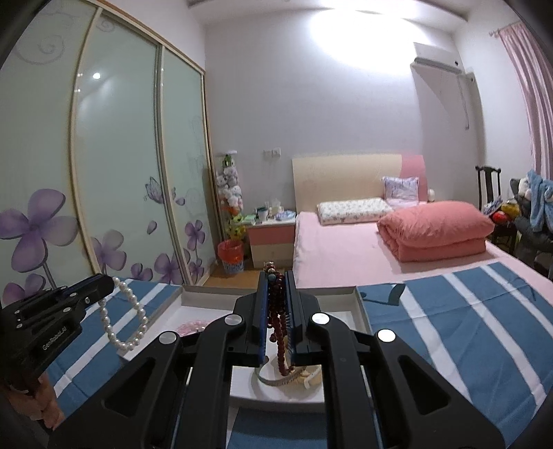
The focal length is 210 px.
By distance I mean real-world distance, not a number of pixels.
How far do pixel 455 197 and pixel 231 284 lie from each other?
9.007 ft

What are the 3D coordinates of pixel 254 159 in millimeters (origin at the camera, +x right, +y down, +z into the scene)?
(-233, -685, 2177)

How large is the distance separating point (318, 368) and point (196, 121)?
2264 mm

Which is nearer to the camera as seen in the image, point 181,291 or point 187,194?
point 181,291

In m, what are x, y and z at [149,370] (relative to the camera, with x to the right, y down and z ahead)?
(-0.044, 0.051, 0.051)

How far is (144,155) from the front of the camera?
121.7 cm

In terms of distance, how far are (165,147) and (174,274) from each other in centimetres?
98.2

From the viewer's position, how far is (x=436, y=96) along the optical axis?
166.3 centimetres

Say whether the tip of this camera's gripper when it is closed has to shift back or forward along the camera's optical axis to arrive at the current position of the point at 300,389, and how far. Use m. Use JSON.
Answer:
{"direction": "forward", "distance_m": 0.055}

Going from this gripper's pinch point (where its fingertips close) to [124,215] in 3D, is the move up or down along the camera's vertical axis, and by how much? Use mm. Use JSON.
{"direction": "up", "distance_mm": 88}

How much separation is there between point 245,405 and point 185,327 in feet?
0.569

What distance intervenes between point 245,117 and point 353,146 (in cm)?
117.7

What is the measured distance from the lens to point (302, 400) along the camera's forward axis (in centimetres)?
17.0

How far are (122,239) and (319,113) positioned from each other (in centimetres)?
205.7

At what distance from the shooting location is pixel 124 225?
1036mm

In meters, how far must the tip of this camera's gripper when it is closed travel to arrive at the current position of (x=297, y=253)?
1.223

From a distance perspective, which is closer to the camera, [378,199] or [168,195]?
[168,195]

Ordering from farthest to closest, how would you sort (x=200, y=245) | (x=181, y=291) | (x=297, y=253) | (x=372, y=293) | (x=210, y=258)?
1. (x=210, y=258)
2. (x=200, y=245)
3. (x=297, y=253)
4. (x=181, y=291)
5. (x=372, y=293)

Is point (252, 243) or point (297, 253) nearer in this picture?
point (297, 253)

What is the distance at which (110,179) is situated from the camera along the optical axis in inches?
36.12

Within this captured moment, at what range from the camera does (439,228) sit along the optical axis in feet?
2.908

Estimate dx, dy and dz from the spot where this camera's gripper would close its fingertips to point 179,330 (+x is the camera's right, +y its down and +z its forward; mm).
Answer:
(-154, 132, 154)

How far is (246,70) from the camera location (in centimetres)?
192.6

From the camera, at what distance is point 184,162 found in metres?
1.709

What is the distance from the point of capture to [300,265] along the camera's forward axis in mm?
1159

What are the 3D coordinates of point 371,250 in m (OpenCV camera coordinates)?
(0.575, 0.158, 1.204)

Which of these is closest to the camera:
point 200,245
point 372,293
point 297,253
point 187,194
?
point 372,293
